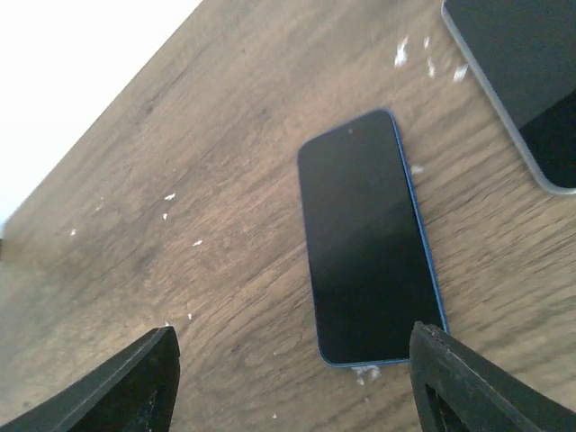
[request] Where does the phone at (374, 285) sit laterally compared with the fingertips? Answer in a sentence.
[reply] Centering the tool tip on the phone at (374, 285) calls for a sideways translation of 4.4cm to the right.
[request] How much farther forward along the gripper's axis is the phone at (374, 285) than the fingertips? Answer in a sentence.
[reply] The axial distance from the jaws to the phone at (374, 285) is 8.6cm.
